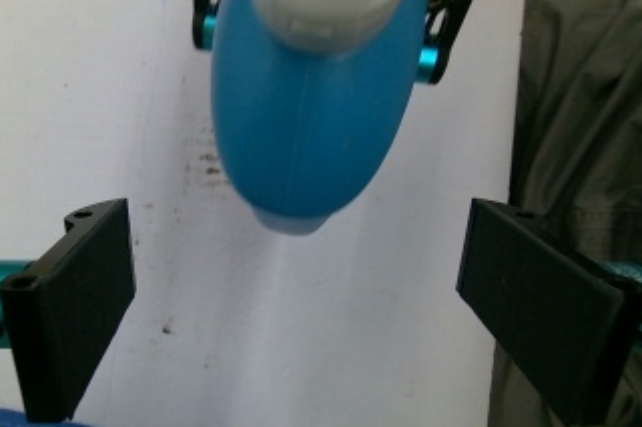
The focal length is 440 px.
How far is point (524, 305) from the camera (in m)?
0.083
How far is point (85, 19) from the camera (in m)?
0.385
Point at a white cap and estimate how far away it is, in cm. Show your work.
Position in the image: (326, 11)
Opposite edges: (259, 13), (392, 13)
Apparent span = 392 - 259 = 133 px
Real span ≈ 2.5 cm
Depth = focal length * real span / apparent span = 440 * 2.5 / 133 = 8.3 cm
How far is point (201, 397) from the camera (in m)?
0.348
